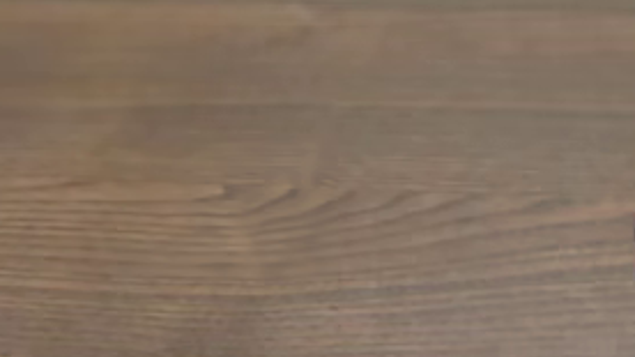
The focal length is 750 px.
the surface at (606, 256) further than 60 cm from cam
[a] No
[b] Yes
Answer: [a] No
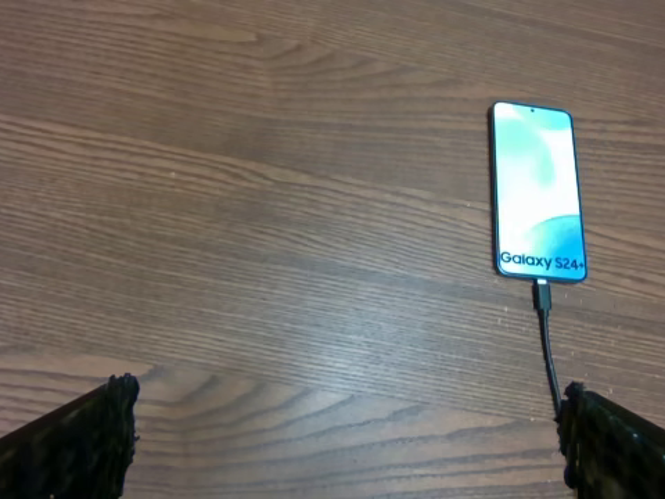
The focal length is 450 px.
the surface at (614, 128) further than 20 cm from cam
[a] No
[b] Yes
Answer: [b] Yes
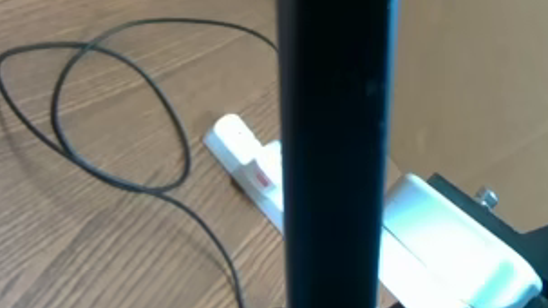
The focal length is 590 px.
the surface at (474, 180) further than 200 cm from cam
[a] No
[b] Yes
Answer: [a] No
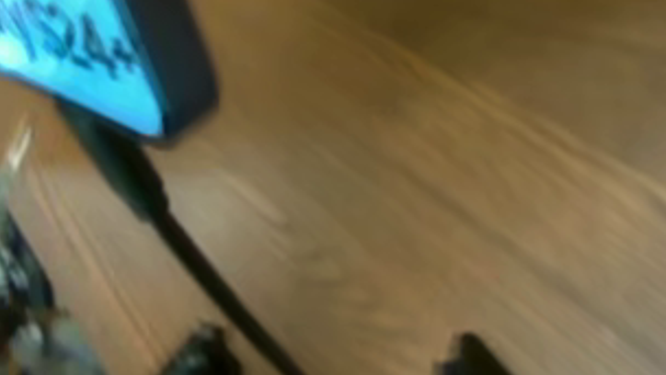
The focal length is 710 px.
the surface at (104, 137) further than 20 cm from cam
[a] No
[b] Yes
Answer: [a] No
